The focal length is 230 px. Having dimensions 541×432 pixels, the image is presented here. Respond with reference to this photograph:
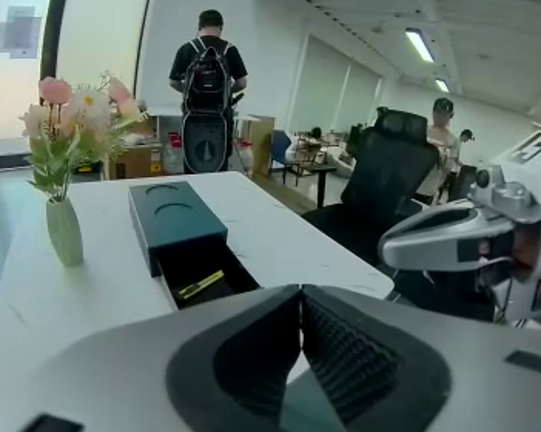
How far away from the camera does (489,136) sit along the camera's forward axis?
3539 mm

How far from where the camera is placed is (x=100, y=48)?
1.876 m

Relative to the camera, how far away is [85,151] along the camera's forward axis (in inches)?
10.94

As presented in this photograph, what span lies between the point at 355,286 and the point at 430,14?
3.052 m

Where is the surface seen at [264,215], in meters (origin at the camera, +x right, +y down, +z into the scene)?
(-0.018, -0.002, 0.678)

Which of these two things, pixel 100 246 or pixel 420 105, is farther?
pixel 420 105

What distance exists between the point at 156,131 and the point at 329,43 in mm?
3406

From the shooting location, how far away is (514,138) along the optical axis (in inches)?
124.44

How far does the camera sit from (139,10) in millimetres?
1856

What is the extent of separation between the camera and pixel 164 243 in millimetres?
389

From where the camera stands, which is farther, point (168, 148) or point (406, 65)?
point (406, 65)

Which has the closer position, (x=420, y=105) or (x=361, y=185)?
(x=361, y=185)

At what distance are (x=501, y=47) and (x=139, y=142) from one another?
4.834 metres

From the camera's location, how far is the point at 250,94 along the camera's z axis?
3043 mm

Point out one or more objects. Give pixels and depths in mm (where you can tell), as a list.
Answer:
- box (176, 215): 469 mm
- backpack (208, 81)

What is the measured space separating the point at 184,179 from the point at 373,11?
3.625 meters

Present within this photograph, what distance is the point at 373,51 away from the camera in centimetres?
407.1

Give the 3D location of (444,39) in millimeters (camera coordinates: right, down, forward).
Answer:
(2560, -2544, 2228)
